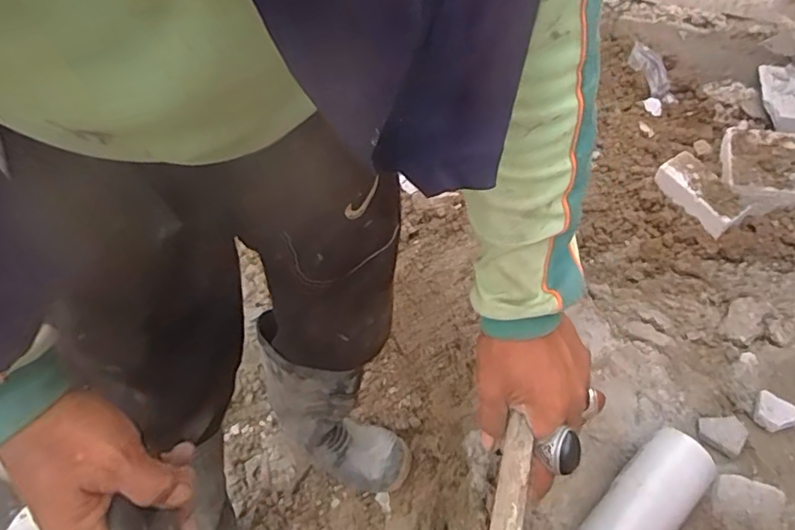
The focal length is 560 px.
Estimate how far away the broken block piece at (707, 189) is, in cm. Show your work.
Edges: (665, 162), (735, 225)
True size ≈ 21.5 cm
Size in pixels = sqrt((735 - 665)^2 + (225 - 162)^2) = 94 px
Distance from the camera = focal length * true size / size in pixels = 560 * 21.5 / 94 = 128.1 cm
